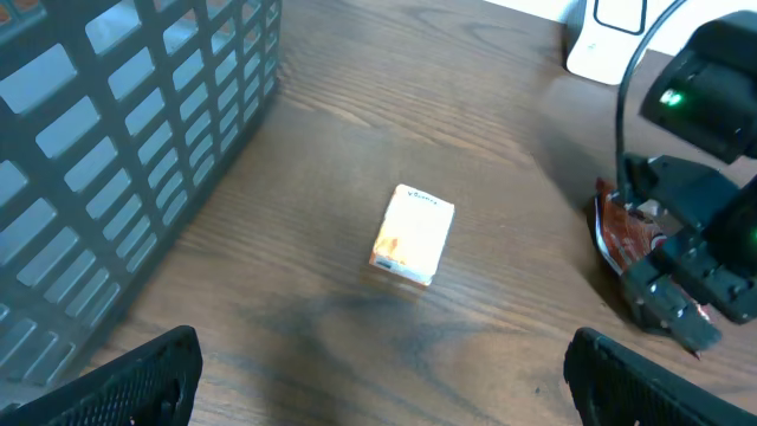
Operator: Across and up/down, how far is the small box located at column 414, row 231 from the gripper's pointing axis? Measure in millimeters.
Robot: 27 mm right / 77 mm down.
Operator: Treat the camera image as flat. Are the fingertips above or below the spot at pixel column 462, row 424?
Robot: Above.
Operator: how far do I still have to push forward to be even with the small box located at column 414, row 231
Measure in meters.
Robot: Roughly 0.203 m.
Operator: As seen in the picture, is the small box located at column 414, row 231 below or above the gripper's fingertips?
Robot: Above.
